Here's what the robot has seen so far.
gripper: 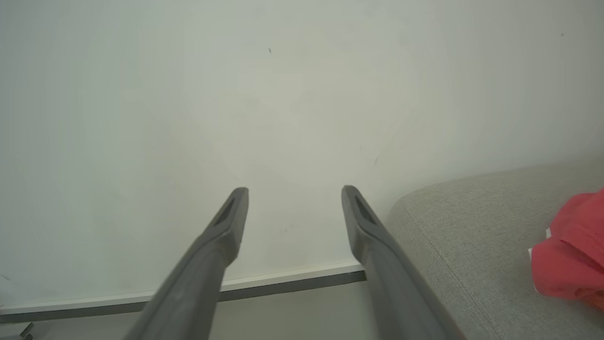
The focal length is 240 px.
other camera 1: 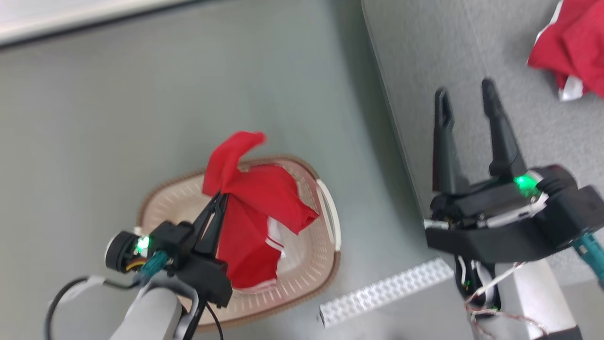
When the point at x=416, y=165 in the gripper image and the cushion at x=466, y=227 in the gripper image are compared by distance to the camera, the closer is the cushion at x=466, y=227 in the gripper image.
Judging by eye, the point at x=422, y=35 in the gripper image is forty centimetres from the camera.
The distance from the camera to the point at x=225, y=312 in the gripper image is fifty-eight centimetres.
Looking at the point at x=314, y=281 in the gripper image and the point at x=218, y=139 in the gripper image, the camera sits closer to the point at x=218, y=139 in the gripper image.
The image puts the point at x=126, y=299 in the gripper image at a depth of sixty centimetres.
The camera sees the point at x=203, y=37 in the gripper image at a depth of forty-one centimetres.
